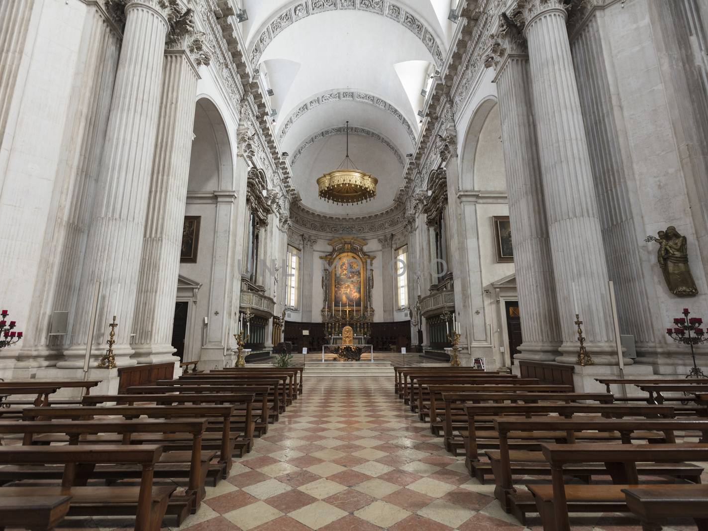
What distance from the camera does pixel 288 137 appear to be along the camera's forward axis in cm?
2186

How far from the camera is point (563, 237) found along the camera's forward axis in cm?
652

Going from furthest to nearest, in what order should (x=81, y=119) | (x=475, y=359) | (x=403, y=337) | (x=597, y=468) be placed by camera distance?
(x=403, y=337) > (x=475, y=359) > (x=81, y=119) > (x=597, y=468)

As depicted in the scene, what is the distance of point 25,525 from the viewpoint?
1066 mm

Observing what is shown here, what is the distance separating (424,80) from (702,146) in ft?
46.3

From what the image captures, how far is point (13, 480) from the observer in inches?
100

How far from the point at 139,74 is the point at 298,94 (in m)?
13.9

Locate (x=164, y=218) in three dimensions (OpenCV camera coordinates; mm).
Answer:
(-3801, -947, 7568)

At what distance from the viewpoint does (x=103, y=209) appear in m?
6.26

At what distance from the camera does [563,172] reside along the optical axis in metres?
6.66

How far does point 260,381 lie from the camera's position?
514cm

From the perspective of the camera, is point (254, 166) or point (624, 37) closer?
point (624, 37)

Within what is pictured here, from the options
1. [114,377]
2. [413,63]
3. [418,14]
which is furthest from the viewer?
[413,63]

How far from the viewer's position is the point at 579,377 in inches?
225

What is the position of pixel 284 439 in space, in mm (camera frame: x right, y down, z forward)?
(-784, 1967, 4277)

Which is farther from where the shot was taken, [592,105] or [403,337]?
[403,337]

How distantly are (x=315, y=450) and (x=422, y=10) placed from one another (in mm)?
16186

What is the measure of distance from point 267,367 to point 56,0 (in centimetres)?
770

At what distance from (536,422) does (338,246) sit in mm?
23774

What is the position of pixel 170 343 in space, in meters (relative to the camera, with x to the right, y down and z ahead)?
(-3.71, 1.57, 7.60)

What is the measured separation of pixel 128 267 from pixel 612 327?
26.2ft

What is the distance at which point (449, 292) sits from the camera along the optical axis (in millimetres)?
14443

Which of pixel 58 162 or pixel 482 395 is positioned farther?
pixel 58 162
